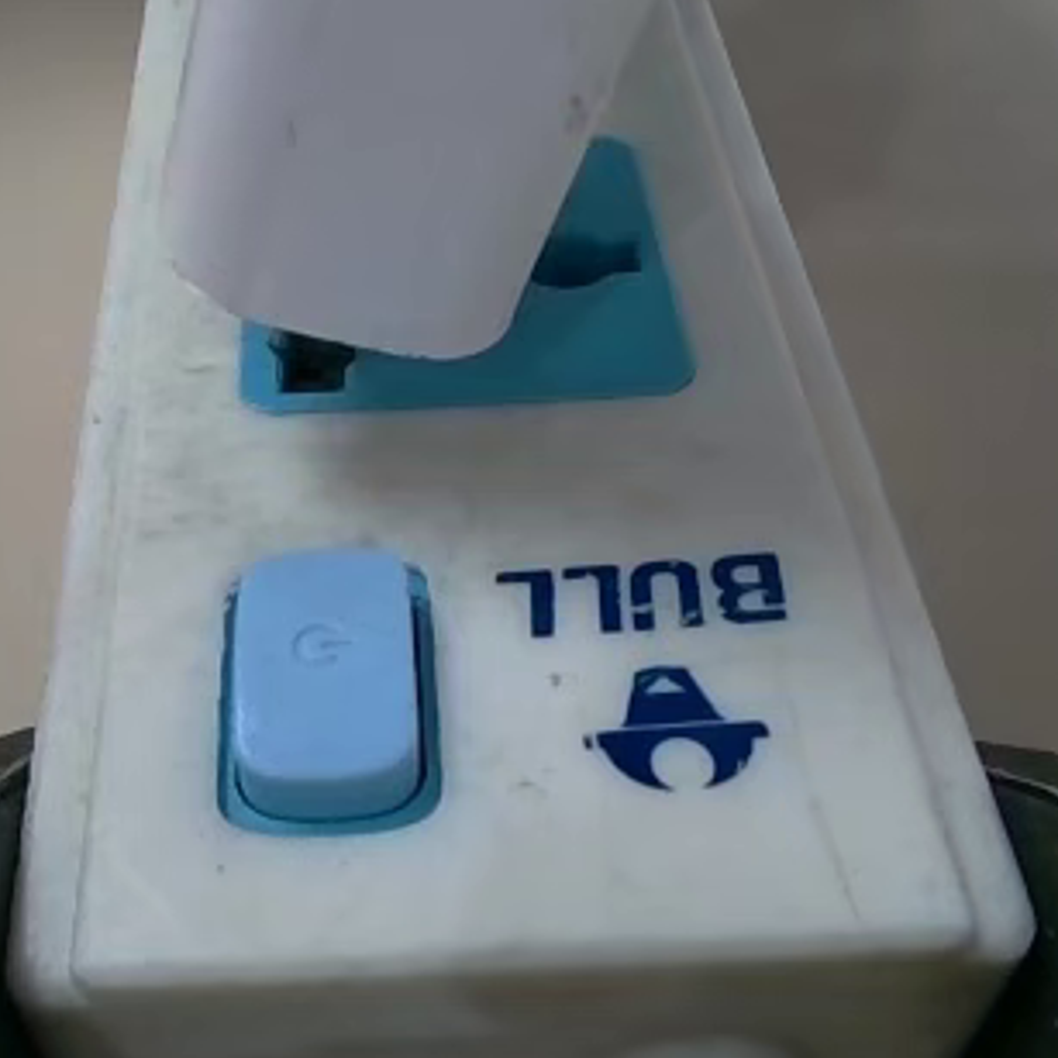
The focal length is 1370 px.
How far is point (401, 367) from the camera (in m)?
0.096
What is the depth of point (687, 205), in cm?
10.8
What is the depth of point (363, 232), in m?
0.082
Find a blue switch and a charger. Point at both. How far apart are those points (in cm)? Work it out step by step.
Blue switch: pixel (322, 687), depth ≈ 7.8 cm
Charger: pixel (398, 63), depth ≈ 7.2 cm
Difference across the image ≈ 3.4 cm
Depth difference = 7.8 - 7.2 = 0.6 cm
Distance = sqrt(difference across the image^2 + depth difference^2) = sqrt(3.4^2 + 0.6^2) = 3.5 cm
